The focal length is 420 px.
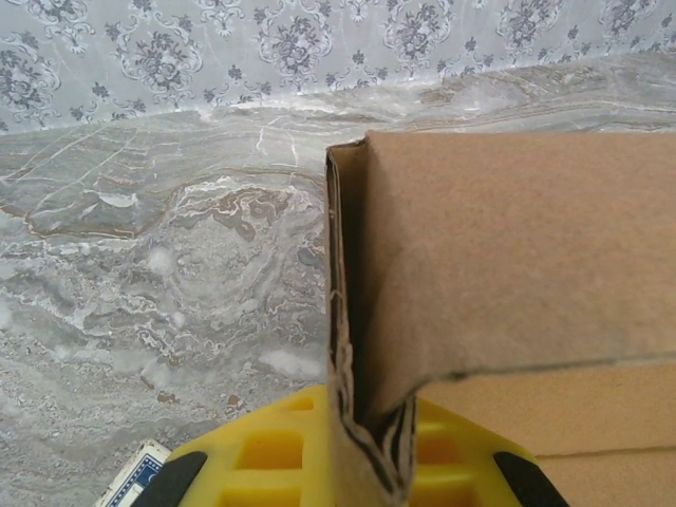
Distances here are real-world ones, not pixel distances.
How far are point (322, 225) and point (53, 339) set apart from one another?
17.0 cm

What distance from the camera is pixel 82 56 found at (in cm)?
33.0

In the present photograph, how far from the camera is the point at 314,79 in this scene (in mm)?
395

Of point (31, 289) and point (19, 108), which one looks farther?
point (19, 108)

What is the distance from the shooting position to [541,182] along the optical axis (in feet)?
0.265

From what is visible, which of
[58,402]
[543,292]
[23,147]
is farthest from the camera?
[23,147]

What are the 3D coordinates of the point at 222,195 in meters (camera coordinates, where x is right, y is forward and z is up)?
(-0.087, 0.298, 0.042)

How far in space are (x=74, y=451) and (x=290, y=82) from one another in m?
0.331

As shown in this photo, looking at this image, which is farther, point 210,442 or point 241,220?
point 241,220

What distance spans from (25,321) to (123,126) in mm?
187

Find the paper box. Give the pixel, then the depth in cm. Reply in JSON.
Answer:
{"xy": [508, 254], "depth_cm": 6.6}

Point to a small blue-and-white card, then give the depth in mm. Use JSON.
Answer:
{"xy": [131, 482], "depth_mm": 167}

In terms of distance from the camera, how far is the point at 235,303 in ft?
0.795

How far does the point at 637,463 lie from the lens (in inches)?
7.39

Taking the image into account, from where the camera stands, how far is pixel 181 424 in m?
0.200

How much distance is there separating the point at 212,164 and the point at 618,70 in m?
0.404

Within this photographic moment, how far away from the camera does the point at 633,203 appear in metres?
0.075

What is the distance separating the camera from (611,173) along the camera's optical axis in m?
0.083

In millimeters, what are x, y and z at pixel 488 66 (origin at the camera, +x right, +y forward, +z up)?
(148, 420, 192)
